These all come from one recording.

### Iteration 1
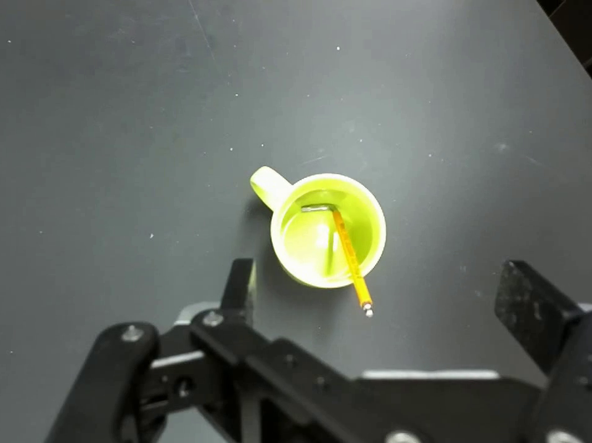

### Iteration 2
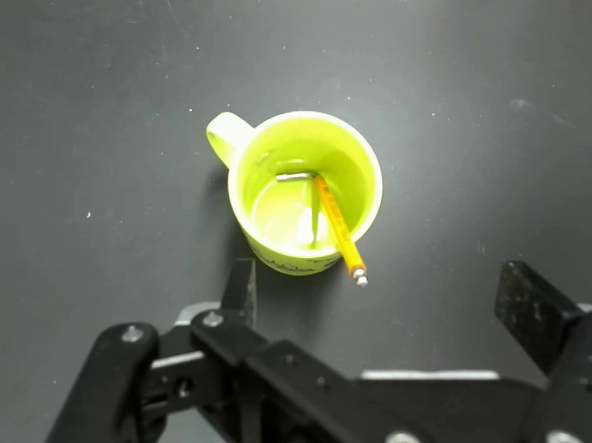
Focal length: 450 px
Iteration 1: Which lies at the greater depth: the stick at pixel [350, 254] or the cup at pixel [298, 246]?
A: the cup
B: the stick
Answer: A: the cup
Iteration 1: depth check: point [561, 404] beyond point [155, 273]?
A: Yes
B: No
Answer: B: No
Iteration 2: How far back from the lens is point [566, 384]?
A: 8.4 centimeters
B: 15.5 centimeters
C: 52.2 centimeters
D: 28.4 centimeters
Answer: A: 8.4 centimeters
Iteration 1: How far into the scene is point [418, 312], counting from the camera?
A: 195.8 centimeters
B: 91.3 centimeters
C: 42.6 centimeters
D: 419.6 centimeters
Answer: C: 42.6 centimeters
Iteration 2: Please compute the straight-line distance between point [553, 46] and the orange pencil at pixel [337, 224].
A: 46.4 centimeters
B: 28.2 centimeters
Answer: B: 28.2 centimeters
